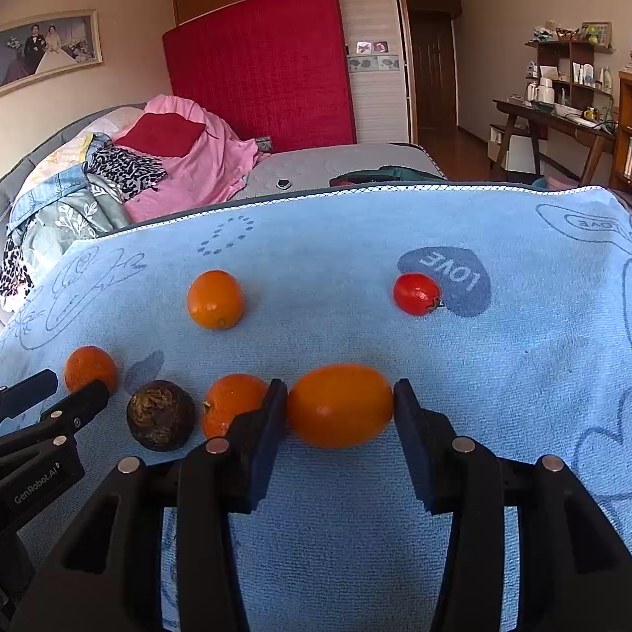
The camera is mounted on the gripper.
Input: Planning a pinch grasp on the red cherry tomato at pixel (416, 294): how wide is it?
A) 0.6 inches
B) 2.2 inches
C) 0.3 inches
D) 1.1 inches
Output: D) 1.1 inches
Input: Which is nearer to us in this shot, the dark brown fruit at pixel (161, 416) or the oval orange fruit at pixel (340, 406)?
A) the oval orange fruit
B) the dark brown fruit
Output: A) the oval orange fruit
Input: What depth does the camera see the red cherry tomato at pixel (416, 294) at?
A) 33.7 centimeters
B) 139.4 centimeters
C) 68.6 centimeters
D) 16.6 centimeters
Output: D) 16.6 centimeters
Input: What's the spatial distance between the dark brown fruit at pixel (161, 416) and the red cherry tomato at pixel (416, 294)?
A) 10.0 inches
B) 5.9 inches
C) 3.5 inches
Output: B) 5.9 inches
